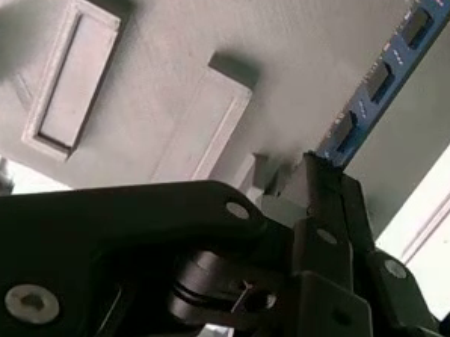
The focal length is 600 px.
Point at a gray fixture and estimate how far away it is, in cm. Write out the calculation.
Pixel: (95, 15)
Endpoints: (47, 63), (100, 83)
Size in pixels = √((100 - 47)² + (83 - 63)²) = 57 px
True size ≈ 1.8 cm
Depth = focal length · true size / size in pixels = 600 · 1.8 / 57 = 18.9 cm
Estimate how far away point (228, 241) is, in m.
0.105
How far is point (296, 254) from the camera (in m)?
0.109
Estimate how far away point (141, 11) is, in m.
0.197
